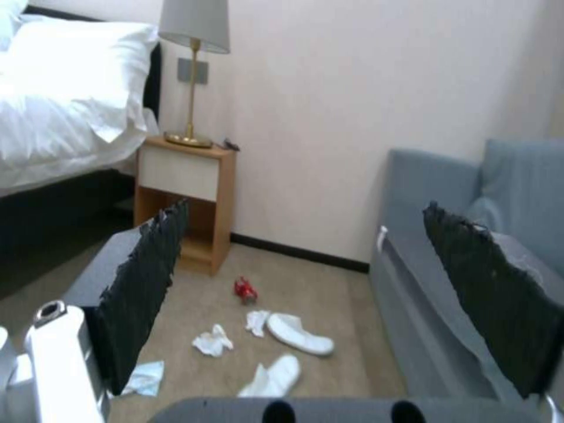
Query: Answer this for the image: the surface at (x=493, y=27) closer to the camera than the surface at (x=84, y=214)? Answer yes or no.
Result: no
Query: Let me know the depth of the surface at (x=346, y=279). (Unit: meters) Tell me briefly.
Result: The camera is 1.59 m from the surface at (x=346, y=279).
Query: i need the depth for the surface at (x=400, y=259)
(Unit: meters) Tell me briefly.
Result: Maybe 1.05 m.
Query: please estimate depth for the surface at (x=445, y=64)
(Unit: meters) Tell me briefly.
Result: About 1.48 m from the camera.
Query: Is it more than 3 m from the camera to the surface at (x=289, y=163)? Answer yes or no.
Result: no
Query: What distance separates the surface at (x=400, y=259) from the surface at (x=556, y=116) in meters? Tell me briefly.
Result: Looks like 1.12 m.
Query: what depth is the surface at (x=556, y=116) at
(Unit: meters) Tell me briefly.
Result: 1.42 m from the camera.
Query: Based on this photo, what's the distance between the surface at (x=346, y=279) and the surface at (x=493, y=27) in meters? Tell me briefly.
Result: I'd say 1.23 m.
